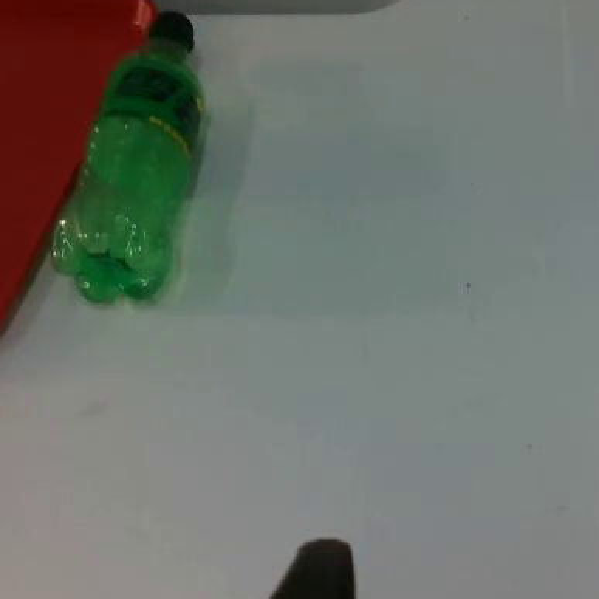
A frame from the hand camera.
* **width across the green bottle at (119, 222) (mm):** 62
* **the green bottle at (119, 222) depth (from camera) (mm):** 508
